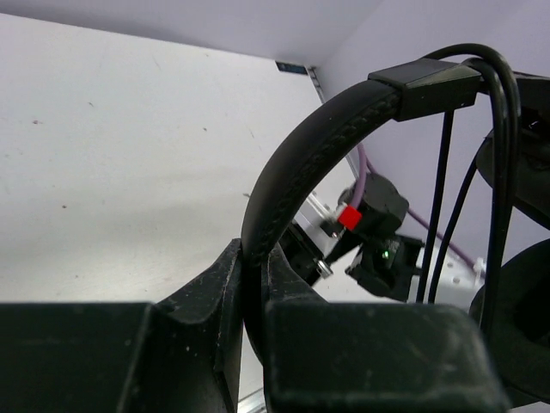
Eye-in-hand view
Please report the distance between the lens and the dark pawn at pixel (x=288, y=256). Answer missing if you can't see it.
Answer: missing
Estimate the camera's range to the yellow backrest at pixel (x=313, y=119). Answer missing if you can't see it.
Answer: missing
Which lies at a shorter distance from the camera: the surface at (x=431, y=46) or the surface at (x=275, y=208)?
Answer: the surface at (x=275, y=208)
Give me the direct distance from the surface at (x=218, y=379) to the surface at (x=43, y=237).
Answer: approx. 19.4 inches
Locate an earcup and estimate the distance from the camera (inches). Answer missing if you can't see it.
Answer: (x=524, y=327), 5.9 inches
